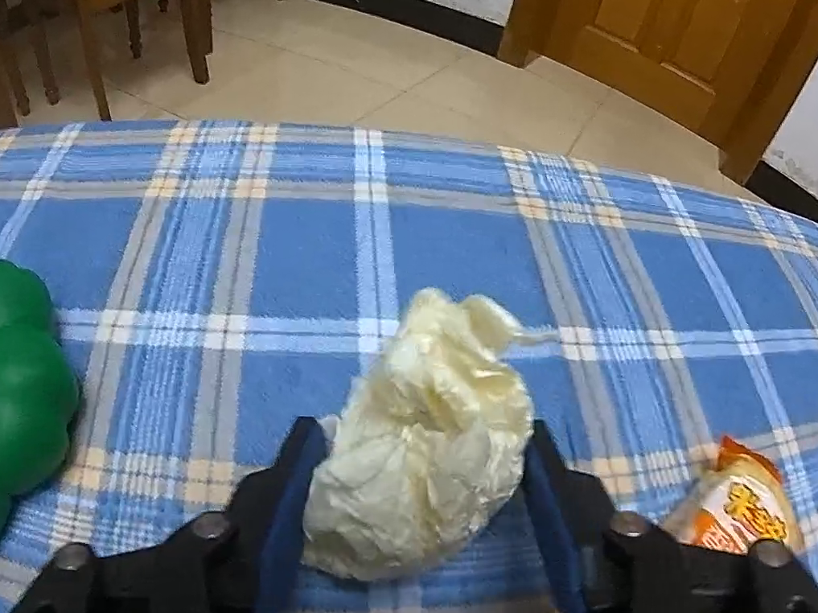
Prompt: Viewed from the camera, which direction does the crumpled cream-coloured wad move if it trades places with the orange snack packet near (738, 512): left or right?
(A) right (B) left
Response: A

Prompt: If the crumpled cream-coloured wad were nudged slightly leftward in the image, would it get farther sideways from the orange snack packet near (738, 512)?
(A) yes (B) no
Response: A

